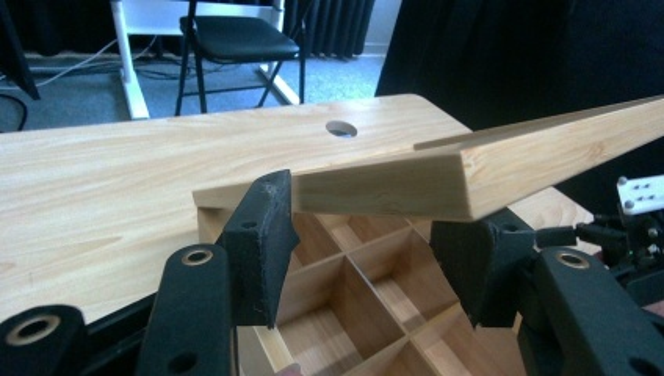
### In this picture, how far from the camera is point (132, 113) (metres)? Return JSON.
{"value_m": 1.38}

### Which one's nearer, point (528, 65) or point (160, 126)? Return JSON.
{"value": "point (160, 126)"}

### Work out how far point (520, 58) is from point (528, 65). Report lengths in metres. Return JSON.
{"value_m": 0.04}

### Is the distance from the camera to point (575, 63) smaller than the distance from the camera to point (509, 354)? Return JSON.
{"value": false}

